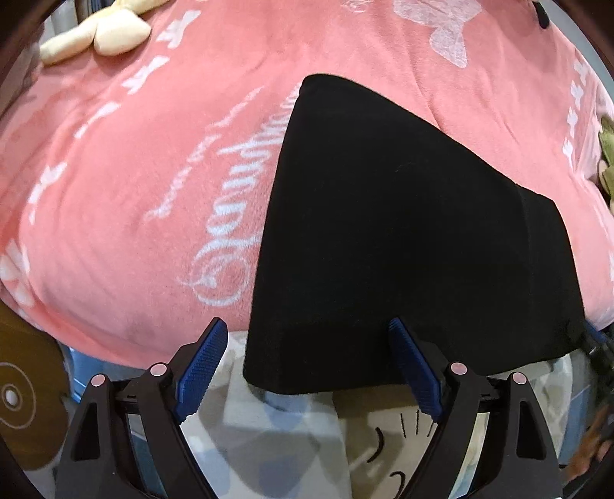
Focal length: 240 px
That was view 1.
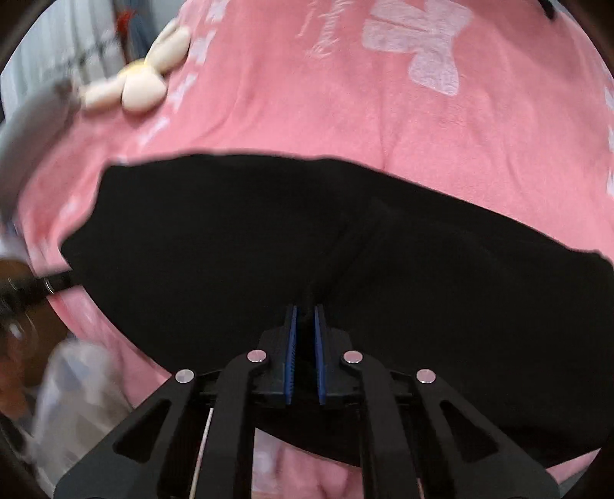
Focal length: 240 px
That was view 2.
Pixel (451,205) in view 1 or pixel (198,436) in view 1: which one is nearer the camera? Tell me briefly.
Going with pixel (198,436) in view 1.
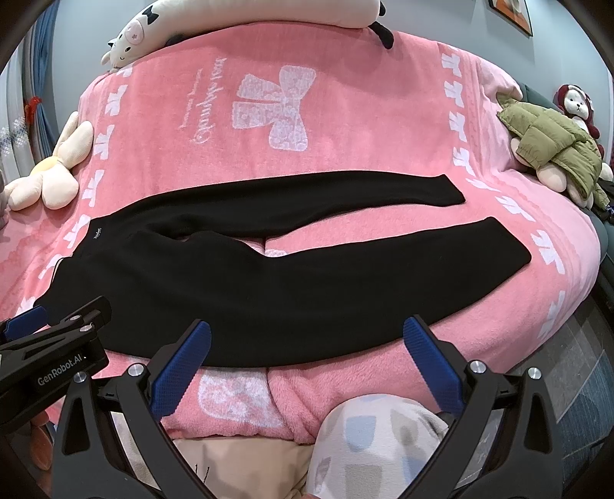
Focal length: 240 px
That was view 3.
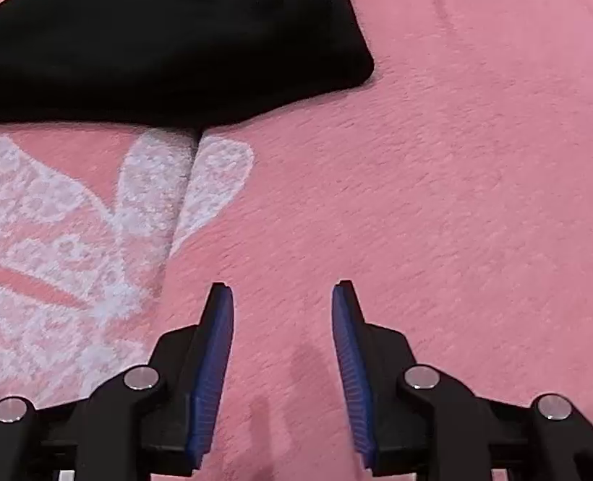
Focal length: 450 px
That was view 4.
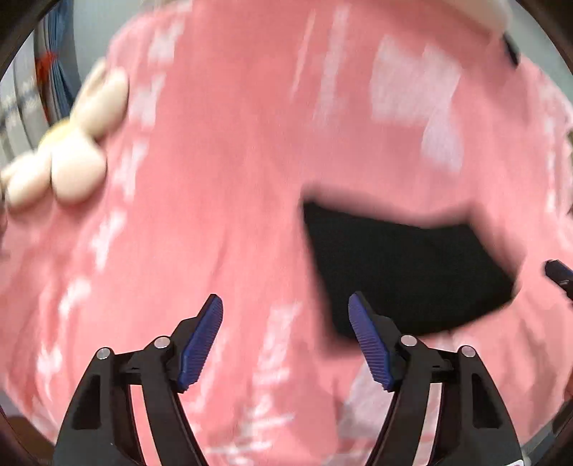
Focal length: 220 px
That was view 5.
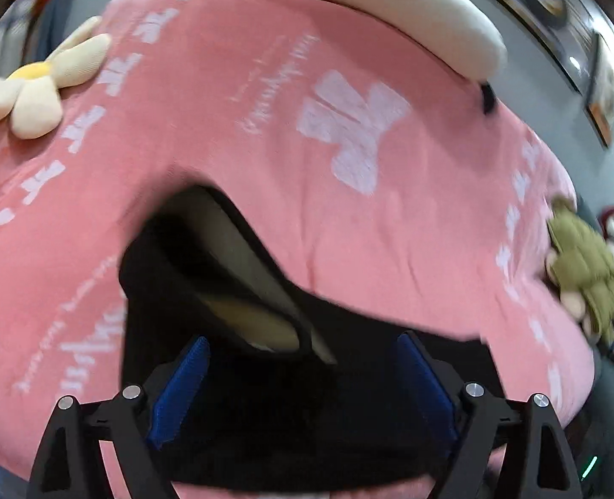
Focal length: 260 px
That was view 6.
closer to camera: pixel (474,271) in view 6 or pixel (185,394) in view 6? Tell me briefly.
Going with pixel (185,394) in view 6.
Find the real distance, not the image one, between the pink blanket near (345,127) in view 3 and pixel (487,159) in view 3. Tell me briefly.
The distance is about 55.7 cm.
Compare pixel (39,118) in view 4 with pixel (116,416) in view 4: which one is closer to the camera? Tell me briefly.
It's pixel (116,416) in view 4.
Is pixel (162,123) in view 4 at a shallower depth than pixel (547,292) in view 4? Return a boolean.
false
